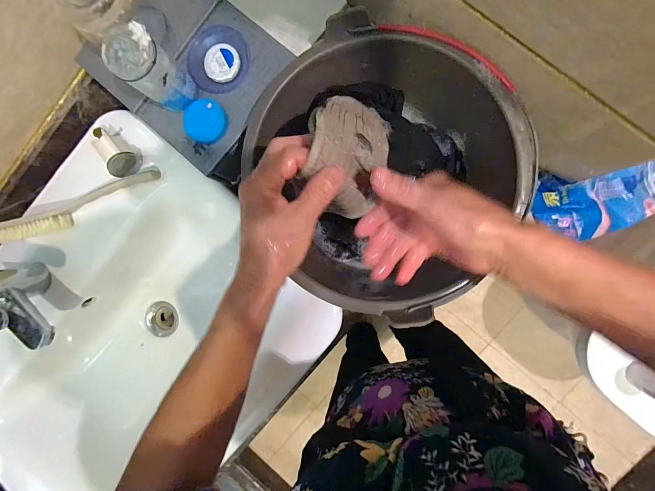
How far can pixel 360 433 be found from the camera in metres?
0.341

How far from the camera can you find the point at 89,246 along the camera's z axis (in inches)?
17.70

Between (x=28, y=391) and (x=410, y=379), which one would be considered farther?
(x=28, y=391)

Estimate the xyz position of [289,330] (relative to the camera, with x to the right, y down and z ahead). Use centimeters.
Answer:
(-4.9, 10.9, 41.3)

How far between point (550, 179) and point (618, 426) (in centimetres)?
116.6

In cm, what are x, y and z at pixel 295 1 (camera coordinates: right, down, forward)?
(-3.5, -27.0, 35.4)

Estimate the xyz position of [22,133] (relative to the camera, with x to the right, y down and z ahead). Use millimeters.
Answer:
(-413, -152, 434)

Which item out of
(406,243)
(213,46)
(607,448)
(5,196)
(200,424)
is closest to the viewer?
(200,424)

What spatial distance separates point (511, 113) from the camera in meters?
0.301

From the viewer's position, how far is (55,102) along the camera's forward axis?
43.8 cm

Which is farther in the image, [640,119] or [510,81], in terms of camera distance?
[510,81]

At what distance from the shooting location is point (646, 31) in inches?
7.71

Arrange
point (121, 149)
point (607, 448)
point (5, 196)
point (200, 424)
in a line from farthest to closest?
point (607, 448) > point (5, 196) > point (121, 149) > point (200, 424)

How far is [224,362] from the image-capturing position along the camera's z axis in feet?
0.815

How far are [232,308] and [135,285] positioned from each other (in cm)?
40.4

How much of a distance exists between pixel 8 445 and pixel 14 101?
497mm

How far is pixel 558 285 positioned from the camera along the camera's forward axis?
0.681 feet

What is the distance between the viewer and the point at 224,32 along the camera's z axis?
14.36 inches

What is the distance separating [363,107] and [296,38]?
135 millimetres

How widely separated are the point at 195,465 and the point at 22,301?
32.5 centimetres

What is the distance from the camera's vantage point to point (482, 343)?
1.138m

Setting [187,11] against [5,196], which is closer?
[187,11]

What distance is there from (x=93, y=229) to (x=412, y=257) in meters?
0.435
